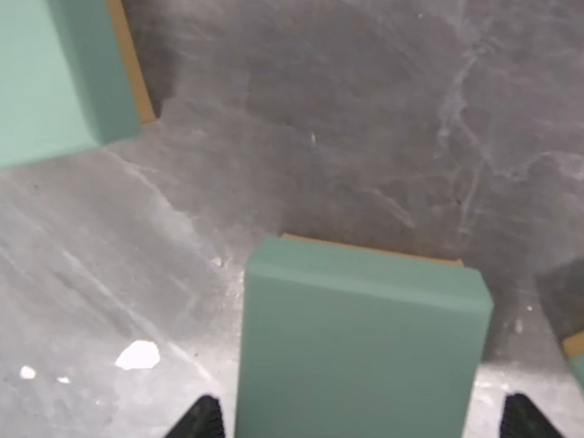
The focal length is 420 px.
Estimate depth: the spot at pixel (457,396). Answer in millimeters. roughly 87mm
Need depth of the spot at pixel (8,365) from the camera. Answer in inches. roughly 5.6in
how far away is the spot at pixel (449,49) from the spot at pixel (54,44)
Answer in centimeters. roughly 8.2cm
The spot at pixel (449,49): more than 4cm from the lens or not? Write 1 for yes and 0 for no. 1
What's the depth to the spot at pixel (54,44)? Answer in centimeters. roughly 8.1cm
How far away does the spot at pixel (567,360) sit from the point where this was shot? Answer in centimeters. roughly 10.5cm
